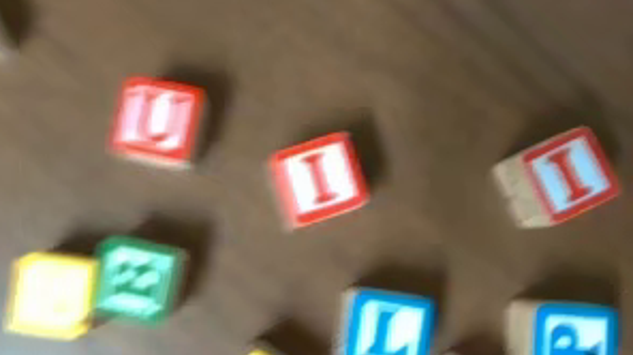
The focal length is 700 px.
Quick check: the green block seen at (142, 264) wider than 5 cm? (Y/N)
N.
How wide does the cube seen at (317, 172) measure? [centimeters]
3.3 cm.
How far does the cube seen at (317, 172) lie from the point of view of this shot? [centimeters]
26.7 cm.
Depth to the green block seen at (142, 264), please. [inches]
10.7 in.
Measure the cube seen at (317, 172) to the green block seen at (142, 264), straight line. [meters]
0.077 m.
